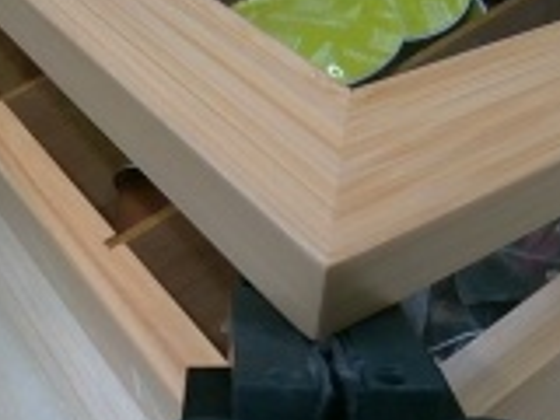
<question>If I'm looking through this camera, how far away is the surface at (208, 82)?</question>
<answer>Approx. 98 millimetres.</answer>
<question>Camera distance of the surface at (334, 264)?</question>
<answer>Approx. 76 millimetres.</answer>
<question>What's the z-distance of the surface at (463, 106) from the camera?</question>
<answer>Approx. 96 millimetres.</answer>
